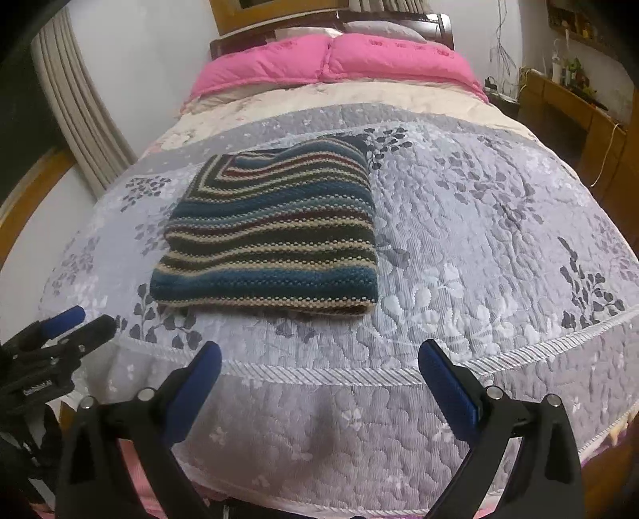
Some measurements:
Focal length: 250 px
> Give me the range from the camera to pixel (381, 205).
321 millimetres
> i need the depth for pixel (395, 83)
699 millimetres
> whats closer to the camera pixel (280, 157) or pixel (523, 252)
Pixel (523, 252)
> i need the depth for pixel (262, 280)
233 millimetres
